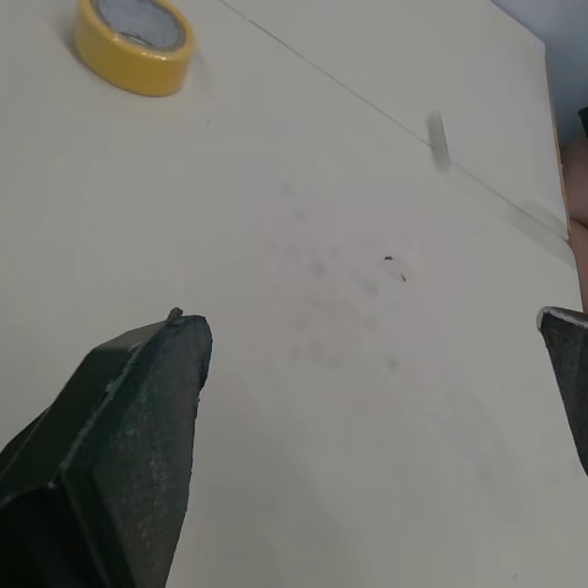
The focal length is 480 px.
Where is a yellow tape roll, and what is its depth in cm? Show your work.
Pixel: (136, 43)
Endpoints: (76, 48), (194, 48)
Size in the image = 194 - 76 = 118 px
True size: about 4.8 cm
Distance = focal length * true size / size in the image = 480 * 4.8 / 118 = 19.5 cm
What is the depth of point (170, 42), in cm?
20.9
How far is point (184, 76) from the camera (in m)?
0.221
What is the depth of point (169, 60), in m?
0.206
